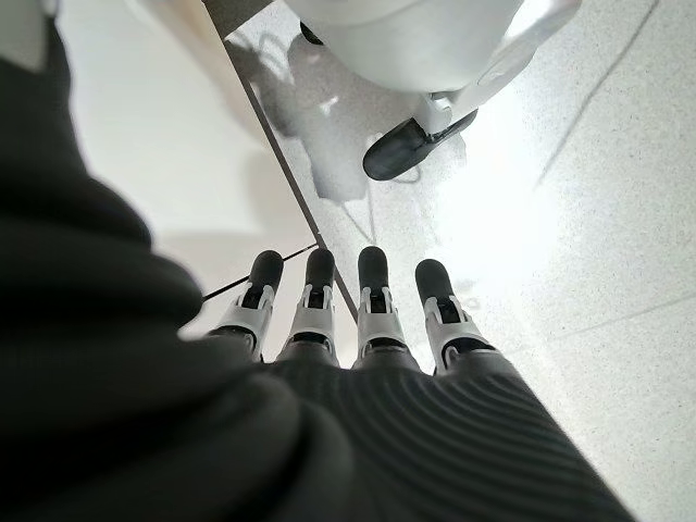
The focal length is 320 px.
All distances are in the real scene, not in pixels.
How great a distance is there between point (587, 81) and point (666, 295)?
323mm

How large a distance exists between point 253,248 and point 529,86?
1.483ft

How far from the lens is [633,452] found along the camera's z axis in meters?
0.500

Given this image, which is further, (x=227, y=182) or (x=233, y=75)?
(x=233, y=75)

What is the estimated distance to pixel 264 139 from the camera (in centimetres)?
50.2

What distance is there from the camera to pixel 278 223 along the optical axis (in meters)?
0.426

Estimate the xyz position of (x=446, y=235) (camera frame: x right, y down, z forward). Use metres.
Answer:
(0.212, -0.046, 0.539)

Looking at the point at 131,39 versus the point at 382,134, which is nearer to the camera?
the point at 131,39

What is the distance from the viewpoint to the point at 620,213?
45.1cm

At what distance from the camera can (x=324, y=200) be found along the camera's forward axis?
597 millimetres

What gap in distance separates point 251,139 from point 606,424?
70.5 cm

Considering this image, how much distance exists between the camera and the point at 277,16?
56.5 cm

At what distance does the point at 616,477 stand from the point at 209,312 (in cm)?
70.4

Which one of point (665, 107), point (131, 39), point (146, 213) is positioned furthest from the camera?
point (665, 107)

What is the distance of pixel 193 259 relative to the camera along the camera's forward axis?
0.262 m

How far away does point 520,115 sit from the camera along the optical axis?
469 millimetres

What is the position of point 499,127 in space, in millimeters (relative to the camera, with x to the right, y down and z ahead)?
(268, -201, 480)

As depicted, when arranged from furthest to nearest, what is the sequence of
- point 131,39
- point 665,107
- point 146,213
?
1. point 665,107
2. point 131,39
3. point 146,213

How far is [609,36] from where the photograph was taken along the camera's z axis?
41.9 centimetres

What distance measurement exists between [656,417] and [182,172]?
74.5cm

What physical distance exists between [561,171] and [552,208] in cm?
5.3

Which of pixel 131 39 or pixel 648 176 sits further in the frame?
pixel 648 176

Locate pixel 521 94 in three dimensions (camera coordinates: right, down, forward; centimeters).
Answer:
(29.1, -24.3, 46.3)
